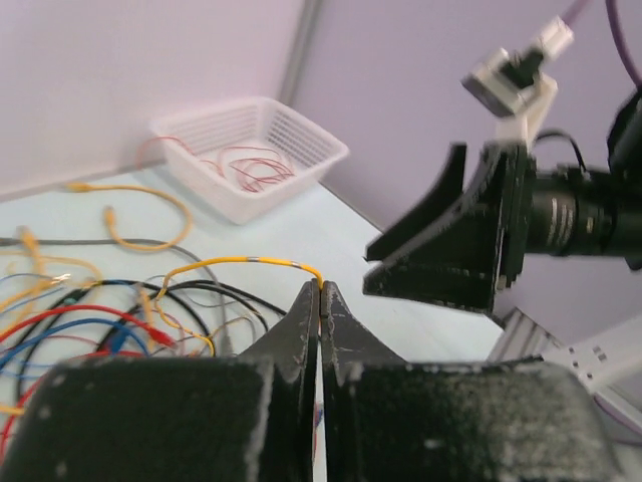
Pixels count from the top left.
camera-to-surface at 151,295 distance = 56.1 centimeters
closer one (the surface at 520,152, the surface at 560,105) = the surface at 520,152
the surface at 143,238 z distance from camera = 63.5 centimeters
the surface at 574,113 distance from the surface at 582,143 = 5.0 centimeters
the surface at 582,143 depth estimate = 64.4 centimeters
